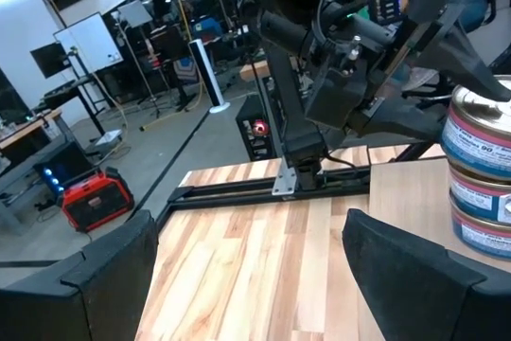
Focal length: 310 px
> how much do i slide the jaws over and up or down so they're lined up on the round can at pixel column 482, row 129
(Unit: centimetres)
right 18.3, then up 0.9
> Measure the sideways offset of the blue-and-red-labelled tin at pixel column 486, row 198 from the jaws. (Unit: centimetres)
right 20.4
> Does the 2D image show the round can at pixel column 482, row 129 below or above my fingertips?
above
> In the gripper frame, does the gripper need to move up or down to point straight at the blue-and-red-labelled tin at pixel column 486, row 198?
down
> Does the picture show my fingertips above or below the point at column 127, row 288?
above
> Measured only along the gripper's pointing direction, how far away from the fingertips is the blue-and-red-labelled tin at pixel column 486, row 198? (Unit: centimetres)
12.8
